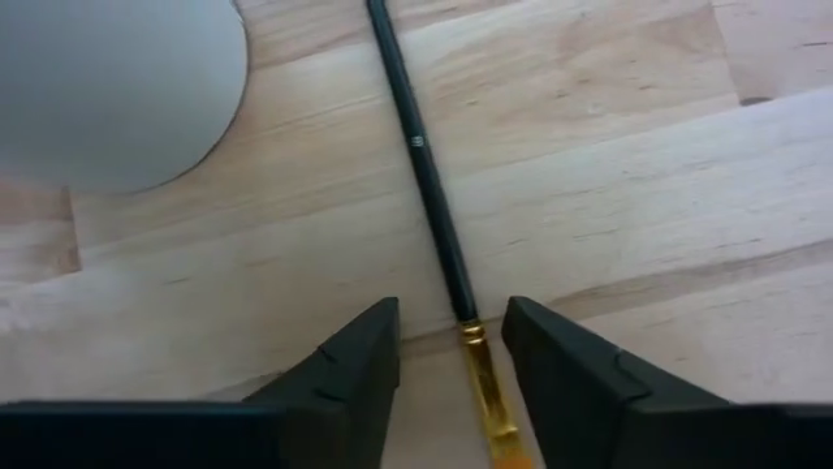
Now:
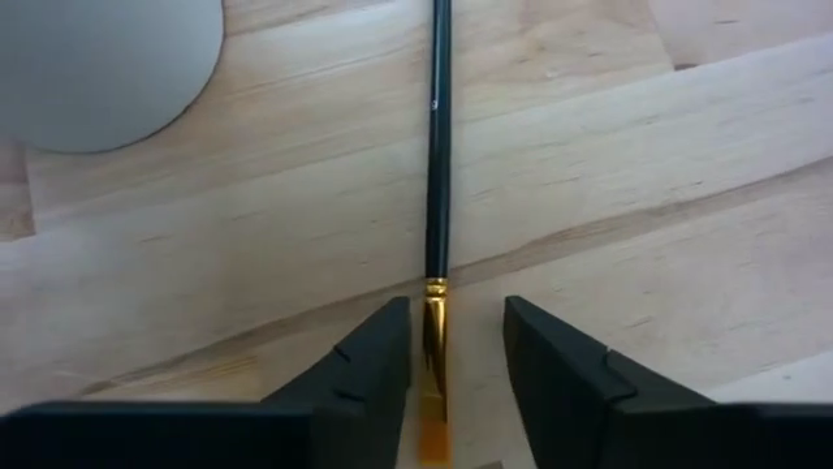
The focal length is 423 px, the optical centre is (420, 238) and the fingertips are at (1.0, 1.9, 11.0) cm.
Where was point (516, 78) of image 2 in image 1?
[552, 116]
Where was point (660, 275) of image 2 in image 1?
[698, 341]
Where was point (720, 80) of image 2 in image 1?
[795, 117]
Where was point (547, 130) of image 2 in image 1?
[583, 176]
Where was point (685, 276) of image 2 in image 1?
[727, 344]
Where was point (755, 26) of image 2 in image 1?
out of view
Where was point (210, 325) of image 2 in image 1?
[243, 363]
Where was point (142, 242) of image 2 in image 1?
[175, 282]
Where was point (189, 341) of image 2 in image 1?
[225, 377]
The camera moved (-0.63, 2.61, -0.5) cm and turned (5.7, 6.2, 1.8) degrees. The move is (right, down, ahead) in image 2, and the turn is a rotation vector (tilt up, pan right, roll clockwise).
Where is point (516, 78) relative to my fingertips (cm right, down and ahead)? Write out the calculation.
Same point in image 1: (552, 116)
Lens distortion: small
Corrected for the turn = (552, 116) rotated by (-5.7, -6.2, -1.8) degrees = (498, 160)
Parallax in y = 160 − 78 = 82 px
Pixels from centre = 160 − 238 = -78 px
Depth = (focal length × move down − pixels from centre × move ahead) ÷ parallax = (423 × 2.61 − (-78) × (-0.5)) ÷ 82 = (1104.03 − 39) ÷ 82 = 1065.03 ÷ 82 = 13.0 cm
Right of the camera = (x − centre x) × depth ÷ focal length = (516 − 420) × 13.0 ÷ 423 = 3.0 cm
Down from the camera = (y − centre y) × depth ÷ focal length = (78 − 238) × 13.0 ÷ 423 = -4.9 cm
From the fingertips = (right, down, depth) − fingertips = (3.0, -4.9, 13.0) − (1.0, 1.9, 11.0) = (2.0, -6.8, 2.0) cm
Between the fingers? no
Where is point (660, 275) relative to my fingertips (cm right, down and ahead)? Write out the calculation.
Same point in image 1: (698, 341)
Lens distortion: small
Corrected for the turn = (698, 341) rotated by (-5.7, -6.2, -1.8) degrees = (647, 371)
Parallax in y = 371 − 275 = 96 px
Pixels from centre = 371 − 238 = 133 px
Depth = (focal length × move down − pixels from centre × move ahead) ÷ parallax = (423 × 2.61 − 133 × (-0.5)) ÷ 96 = (1104.03 − (-66.5)) ÷ 96 = 1170.53 ÷ 96 = 12.2 cm
Right of the camera = (x − centre x) × depth ÷ focal length = (660 − 420) × 12.2 ÷ 423 = 6.9 cm
Down from the camera = (y − centre y) × depth ÷ focal length = (275 − 238) × 12.2 ÷ 423 = 1.1 cm
From the fingertips = (right, down, depth) − fingertips = (6.9, 1.1, 12.2) − (1.0, 1.9, 11.0) = (5.9, -0.8, 1.2) cm
Between the fingers? no
